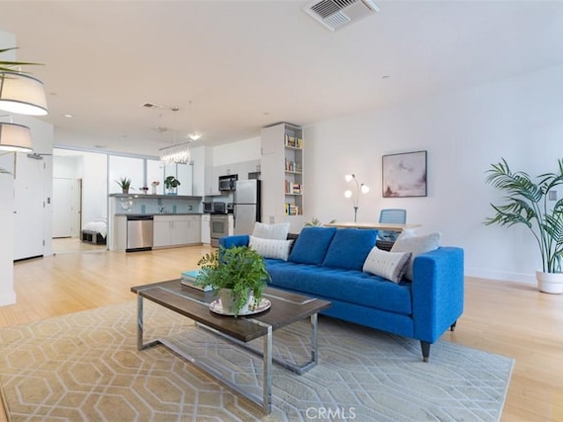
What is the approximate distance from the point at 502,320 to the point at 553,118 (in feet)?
9.36

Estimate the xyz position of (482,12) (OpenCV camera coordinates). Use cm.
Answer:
(179, -177, 281)

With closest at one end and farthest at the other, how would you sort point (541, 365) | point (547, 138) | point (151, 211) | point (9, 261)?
point (541, 365)
point (9, 261)
point (547, 138)
point (151, 211)

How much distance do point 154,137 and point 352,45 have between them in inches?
219

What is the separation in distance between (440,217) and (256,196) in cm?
358

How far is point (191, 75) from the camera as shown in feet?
13.3

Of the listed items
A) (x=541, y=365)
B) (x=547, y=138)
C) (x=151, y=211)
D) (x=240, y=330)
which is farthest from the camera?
(x=151, y=211)

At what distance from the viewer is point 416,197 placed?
5087 mm

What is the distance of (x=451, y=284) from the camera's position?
235 centimetres

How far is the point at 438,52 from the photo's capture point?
3.52 metres

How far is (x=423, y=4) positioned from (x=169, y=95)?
356 cm

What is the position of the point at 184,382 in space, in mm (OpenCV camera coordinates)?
(-574, 1020, 1871)

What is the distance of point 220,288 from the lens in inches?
71.7

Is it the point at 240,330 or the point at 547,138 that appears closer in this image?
the point at 240,330

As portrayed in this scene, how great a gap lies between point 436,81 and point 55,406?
5.09 m

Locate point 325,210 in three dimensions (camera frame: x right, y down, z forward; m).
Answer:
(0.86, -0.02, 6.21)

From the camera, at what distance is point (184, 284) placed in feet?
8.21

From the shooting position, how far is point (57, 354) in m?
2.20

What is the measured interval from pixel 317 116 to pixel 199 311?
4.80 metres

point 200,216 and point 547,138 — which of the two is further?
point 200,216

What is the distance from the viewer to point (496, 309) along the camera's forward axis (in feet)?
10.3

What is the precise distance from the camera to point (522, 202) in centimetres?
400
